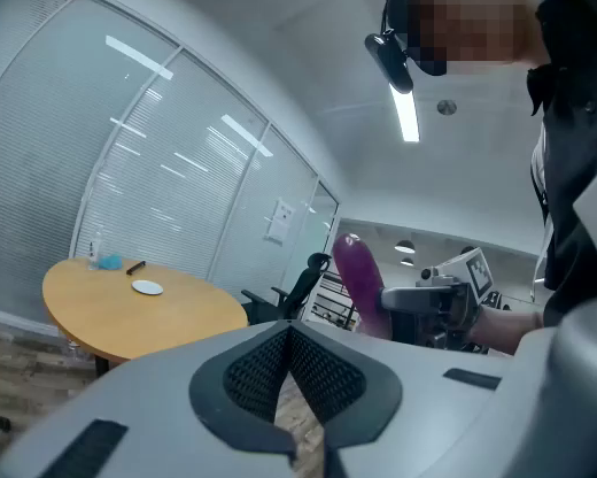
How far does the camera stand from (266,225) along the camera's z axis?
76.13 inches

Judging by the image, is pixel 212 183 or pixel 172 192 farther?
pixel 212 183

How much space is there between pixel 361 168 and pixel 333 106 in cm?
134.6

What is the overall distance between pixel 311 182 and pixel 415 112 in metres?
1.553

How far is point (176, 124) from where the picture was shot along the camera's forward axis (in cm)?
98.9

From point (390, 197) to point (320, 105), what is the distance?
6.353 feet

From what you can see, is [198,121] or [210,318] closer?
[210,318]

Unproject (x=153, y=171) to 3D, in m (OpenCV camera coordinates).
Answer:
(-1.036, -0.480, 0.958)

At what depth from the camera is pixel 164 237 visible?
3.664 feet

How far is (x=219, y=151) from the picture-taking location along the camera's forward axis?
1324mm

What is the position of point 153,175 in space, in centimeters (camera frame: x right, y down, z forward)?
(-103.8, -45.6, 96.4)

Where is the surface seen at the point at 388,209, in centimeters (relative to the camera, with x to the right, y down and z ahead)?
(157.5, -50.2, 283.9)

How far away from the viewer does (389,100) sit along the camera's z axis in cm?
172.5

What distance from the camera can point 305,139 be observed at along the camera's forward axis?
2151 mm

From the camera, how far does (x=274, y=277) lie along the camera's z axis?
2.213 m

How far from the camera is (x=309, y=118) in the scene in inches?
83.43

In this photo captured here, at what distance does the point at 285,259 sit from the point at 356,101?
2371 mm

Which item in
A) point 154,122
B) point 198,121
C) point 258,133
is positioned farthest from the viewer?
point 258,133

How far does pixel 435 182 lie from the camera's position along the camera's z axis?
8.257 feet

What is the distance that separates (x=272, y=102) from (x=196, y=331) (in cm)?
214.8

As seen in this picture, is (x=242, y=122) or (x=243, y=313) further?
(x=242, y=122)

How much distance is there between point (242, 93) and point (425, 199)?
3.035 m

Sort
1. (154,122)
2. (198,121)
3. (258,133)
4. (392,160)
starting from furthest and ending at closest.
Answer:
(392,160), (258,133), (198,121), (154,122)
